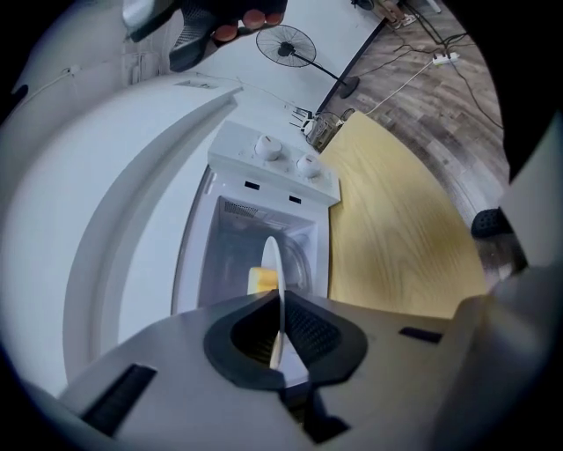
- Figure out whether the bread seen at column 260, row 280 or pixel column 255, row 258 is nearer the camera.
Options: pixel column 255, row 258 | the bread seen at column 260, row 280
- the bread seen at column 260, row 280
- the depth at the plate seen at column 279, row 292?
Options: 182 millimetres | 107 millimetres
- 107 millimetres
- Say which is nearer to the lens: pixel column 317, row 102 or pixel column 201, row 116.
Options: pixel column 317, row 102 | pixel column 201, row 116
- pixel column 201, row 116
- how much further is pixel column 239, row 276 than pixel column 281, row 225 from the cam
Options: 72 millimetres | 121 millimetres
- 121 millimetres
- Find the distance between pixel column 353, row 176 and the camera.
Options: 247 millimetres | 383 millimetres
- 247 millimetres
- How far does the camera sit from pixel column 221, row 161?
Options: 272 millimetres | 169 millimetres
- 169 millimetres
